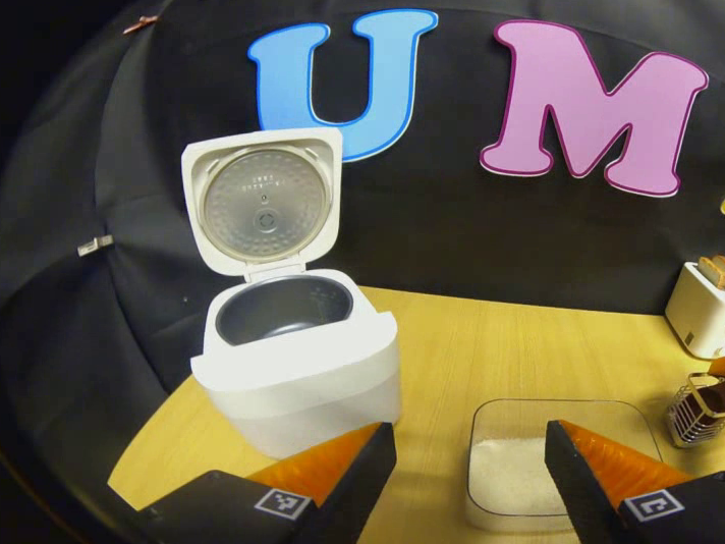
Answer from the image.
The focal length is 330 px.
[request] Find the depth of the spot at 686,344. Measure in m.
[reply] 0.409 m
[request] Find the depth of the counter seen at 473,346. Measure in m.
[reply] 0.559 m
[request] Find the depth of the rice cooker seen at 295,357. Measure in m.
[reply] 0.309 m
[request] Find the depth of the spot at 465,284. Measure in m.
[reply] 0.657 m
